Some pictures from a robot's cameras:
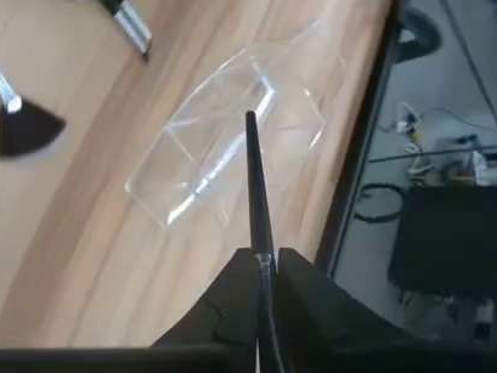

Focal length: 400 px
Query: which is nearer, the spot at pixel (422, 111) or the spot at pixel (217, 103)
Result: The spot at pixel (217, 103)
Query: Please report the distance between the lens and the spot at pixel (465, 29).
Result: 3.06 meters
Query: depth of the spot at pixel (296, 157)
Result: 0.41 meters
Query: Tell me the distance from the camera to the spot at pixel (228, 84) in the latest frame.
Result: 0.34 meters
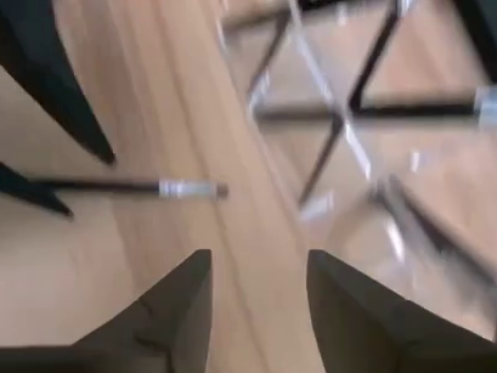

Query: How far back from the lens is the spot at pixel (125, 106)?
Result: 0.21 meters
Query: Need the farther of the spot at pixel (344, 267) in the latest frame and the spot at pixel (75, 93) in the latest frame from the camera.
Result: The spot at pixel (75, 93) in the latest frame
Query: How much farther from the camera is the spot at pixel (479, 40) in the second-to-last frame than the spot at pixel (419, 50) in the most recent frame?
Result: 2.98 meters
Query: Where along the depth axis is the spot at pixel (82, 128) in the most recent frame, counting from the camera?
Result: 0.16 meters
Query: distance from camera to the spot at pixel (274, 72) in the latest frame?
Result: 0.24 meters
